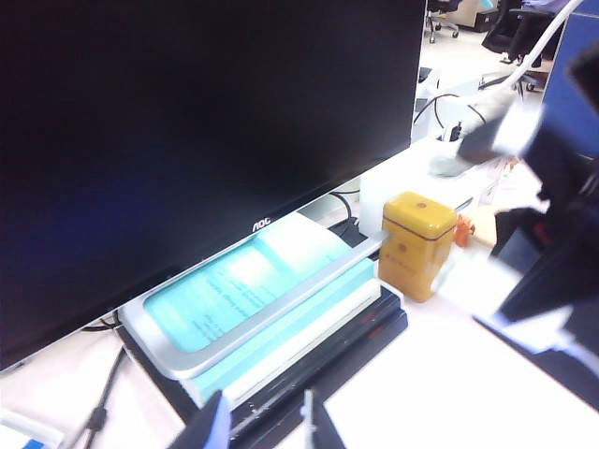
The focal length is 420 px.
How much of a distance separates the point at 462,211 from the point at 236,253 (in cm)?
35.7

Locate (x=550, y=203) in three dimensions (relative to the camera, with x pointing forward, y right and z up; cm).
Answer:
(27.8, 15.8, 1.5)

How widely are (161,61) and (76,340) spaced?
0.42 m

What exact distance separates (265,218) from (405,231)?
0.655 feet

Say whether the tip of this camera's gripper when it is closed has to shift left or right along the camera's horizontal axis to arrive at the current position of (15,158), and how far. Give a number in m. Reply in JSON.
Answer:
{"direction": "left", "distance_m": 0.169}

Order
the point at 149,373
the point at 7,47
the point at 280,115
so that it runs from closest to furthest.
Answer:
the point at 7,47 → the point at 280,115 → the point at 149,373

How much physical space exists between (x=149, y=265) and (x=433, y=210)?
0.34m

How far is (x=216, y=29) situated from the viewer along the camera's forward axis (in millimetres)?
311

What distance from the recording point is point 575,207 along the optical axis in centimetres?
24.7

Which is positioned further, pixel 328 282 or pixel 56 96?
pixel 328 282

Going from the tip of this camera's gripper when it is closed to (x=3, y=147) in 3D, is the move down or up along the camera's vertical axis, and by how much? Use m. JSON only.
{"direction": "up", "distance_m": 0.085}

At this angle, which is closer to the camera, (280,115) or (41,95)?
(41,95)

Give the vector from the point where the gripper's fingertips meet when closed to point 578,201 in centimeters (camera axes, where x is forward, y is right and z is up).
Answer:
(15.5, 16.8, 5.2)

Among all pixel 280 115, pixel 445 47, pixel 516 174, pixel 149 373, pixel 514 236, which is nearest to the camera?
pixel 514 236

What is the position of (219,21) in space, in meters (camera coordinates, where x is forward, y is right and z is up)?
(0.310, -0.064, 0.148)

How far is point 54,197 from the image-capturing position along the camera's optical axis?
0.29 meters

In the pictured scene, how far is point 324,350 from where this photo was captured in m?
0.47

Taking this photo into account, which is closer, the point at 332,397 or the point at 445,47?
the point at 332,397

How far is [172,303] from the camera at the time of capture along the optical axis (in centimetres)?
47.1

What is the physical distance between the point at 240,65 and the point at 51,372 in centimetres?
44.0

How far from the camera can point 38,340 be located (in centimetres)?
32.8

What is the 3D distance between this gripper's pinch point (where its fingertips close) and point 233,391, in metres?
0.35

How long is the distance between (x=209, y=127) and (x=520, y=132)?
8.90 inches

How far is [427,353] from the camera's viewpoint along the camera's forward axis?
0.52m

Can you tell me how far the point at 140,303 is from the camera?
467 millimetres

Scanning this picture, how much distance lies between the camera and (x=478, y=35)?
142.99 inches

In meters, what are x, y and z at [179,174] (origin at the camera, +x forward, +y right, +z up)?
(0.344, -0.104, 0.042)
